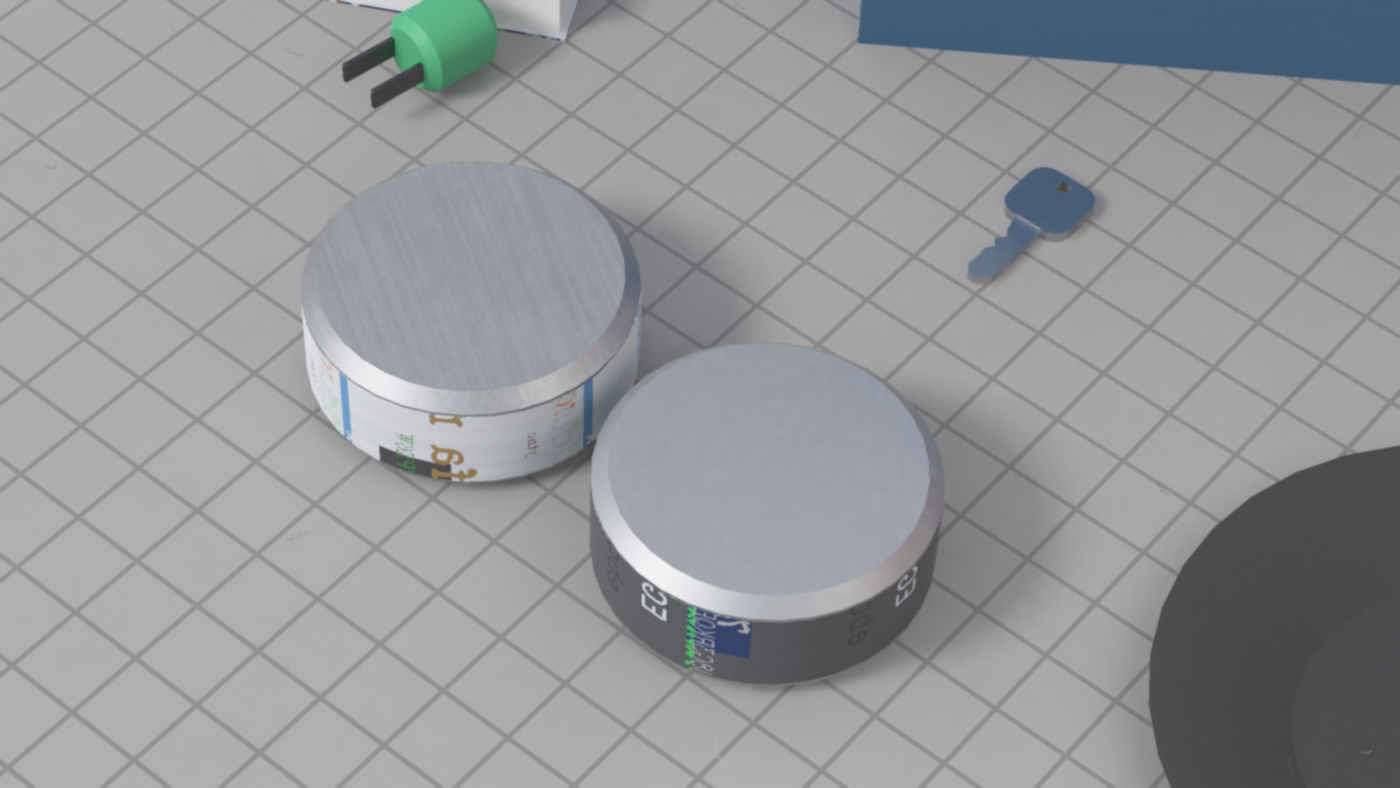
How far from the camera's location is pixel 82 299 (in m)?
0.875

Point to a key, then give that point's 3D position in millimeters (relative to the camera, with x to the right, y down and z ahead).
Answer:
(1034,219), at (90, -47, 899)

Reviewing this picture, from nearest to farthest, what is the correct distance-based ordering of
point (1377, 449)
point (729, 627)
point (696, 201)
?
point (729, 627), point (1377, 449), point (696, 201)

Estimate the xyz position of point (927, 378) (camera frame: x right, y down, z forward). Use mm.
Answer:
(59, -4, 867)

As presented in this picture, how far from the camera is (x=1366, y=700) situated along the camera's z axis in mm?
801

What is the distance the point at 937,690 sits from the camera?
0.804 m

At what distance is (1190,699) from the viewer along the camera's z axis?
31.00 inches

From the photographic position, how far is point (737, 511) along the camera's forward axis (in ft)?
2.600

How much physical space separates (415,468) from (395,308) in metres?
0.040

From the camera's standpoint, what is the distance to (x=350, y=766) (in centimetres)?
78.5

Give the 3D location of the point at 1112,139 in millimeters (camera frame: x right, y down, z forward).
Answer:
(114, -70, 924)

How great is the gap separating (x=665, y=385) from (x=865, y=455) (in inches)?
2.06

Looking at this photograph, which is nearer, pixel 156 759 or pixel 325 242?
pixel 156 759

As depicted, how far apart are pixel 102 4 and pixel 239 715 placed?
0.247 metres

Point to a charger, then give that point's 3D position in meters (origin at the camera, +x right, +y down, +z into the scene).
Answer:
(430, 47), at (-0.073, -0.094, 0.910)

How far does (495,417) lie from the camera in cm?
81.6

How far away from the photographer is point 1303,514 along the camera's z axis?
0.824 metres

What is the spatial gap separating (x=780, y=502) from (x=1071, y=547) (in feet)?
0.274

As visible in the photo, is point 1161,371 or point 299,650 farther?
point 1161,371
